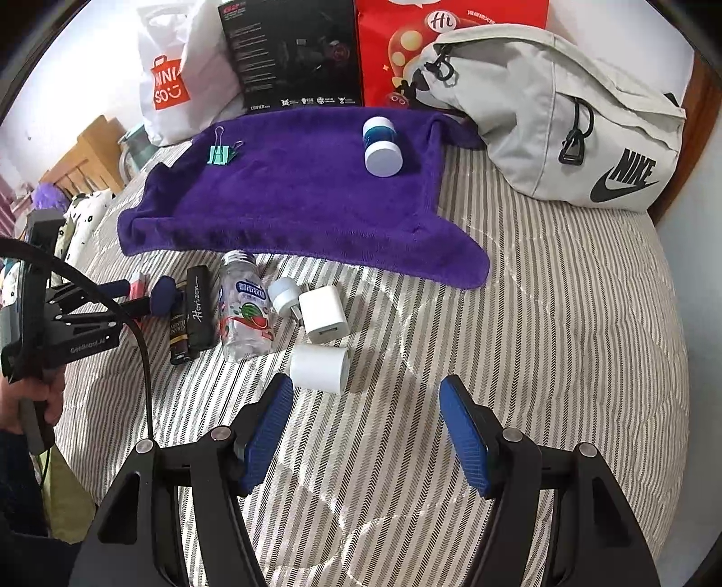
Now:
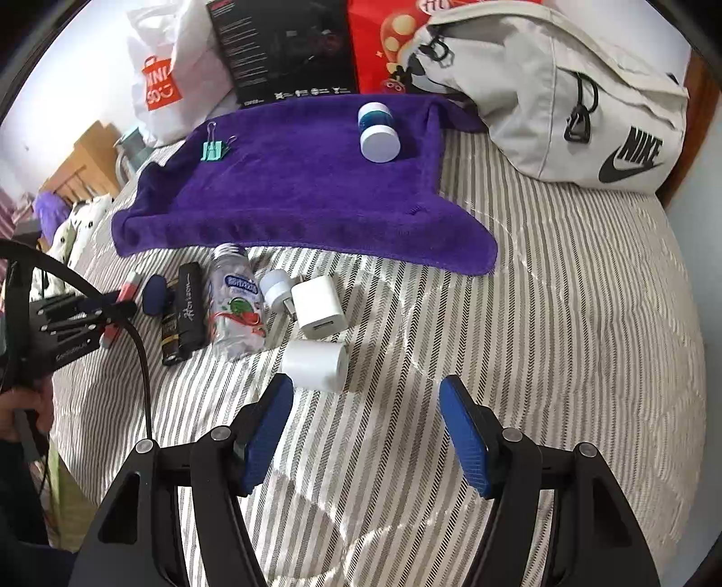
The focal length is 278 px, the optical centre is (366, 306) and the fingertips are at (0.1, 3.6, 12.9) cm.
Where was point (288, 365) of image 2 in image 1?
[294, 366]
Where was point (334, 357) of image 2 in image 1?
[338, 361]
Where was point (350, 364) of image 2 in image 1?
[351, 368]
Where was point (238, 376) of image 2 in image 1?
[246, 376]
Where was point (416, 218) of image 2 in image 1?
[416, 235]
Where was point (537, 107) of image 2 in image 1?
[535, 130]
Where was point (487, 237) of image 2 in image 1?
[480, 254]
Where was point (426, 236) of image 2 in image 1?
[424, 252]
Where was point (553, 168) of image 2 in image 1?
[547, 187]
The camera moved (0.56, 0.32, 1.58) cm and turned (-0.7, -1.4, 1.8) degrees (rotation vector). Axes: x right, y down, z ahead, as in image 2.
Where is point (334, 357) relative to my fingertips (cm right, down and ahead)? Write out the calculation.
In image 1: (338, 361)
Lens distortion: small
With the camera's turn undone = (338, 361) rotated by (0.7, 1.4, -1.8) degrees = (347, 358)
Shift in x = 347 - 334 = 13 px
Pixels from centre = 347 - 366 = -19 px
Depth = (focal length * move right - pixels from centre * move ahead) / shift = (278 * 0.56 - (-19) * 1.58) / 13 = (155.68 - (-30.02)) / 13 = 185.7 / 13 = 14.3 cm
Right of the camera = (x - centre x) * depth / focal length = (334 - 366) * 14.3 / 278 = -1.6 cm
Down from the camera = (y - centre y) * depth / focal length = (357 - 306) * 14.3 / 278 = 2.6 cm
Offset = (right, down, depth) - fingertips = (-1.6, 2.6, 14.3) - (0.1, 3.6, 12.9) = (-1.7, -1.0, 1.4) cm
Would closing now pinch that exact spot? no
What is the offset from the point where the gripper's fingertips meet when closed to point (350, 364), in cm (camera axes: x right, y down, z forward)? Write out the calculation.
In image 1: (351, 368)
Lens distortion: small
With the camera's turn undone = (351, 368) rotated by (0.7, 1.4, -1.8) degrees = (360, 365)
Shift in x = 360 - 350 = 10 px
Pixels from centre = 360 - 366 = -6 px
Depth = (focal length * move right - pixels from centre * move ahead) / shift = (278 * 0.56 - (-6) * 1.58) / 10 = (155.68 - (-9.48)) / 10 = 165.16 / 10 = 16.5 cm
Right of the camera = (x - centre x) * depth / focal length = (350 - 366) * 16.5 / 278 = -0.9 cm
Down from the camera = (y - centre y) * depth / focal length = (364 - 306) * 16.5 / 278 = 3.4 cm
Offset = (right, down, depth) - fingertips = (-0.9, 3.4, 16.5) - (0.1, 3.6, 12.9) = (-1.0, -0.2, 3.6) cm
Would closing now pinch that exact spot? no
